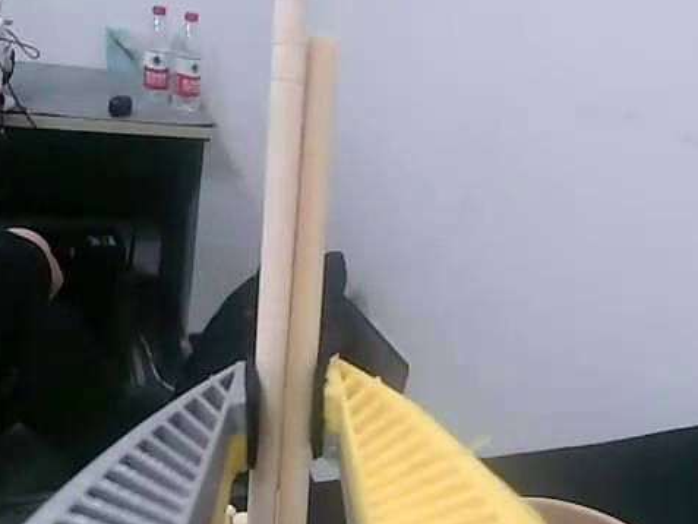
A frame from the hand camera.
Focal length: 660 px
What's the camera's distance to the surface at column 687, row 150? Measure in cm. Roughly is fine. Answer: 75 centimetres
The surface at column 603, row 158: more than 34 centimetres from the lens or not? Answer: Yep
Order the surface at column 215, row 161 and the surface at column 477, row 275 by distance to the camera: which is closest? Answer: The surface at column 477, row 275
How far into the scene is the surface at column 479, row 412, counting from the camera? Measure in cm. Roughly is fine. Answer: 108 centimetres
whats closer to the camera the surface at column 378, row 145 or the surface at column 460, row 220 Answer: The surface at column 460, row 220
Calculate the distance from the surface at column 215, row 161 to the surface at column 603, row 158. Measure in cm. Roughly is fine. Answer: 141 centimetres
